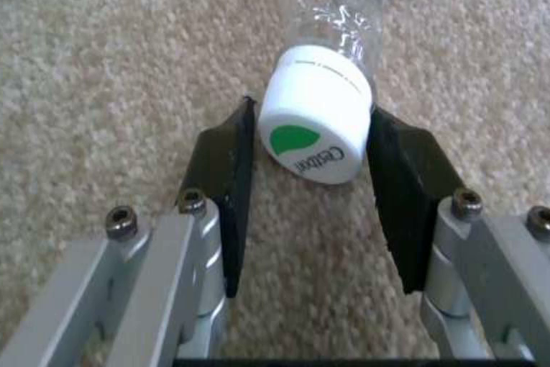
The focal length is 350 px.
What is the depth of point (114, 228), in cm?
7.4
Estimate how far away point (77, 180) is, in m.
0.105
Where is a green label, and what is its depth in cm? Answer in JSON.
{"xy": [287, 137], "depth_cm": 10.3}
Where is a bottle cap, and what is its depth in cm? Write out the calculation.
Location: (313, 124)
Opposite edges: (264, 100), (368, 126)
Span in the image = √((368 - 264)² + (126 - 100)²) = 107 px
True span ≈ 3.2 cm
Depth = focal length × true span / span in the image = 350 × 3.2 / 107 = 10.5 cm
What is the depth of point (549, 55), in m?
0.170
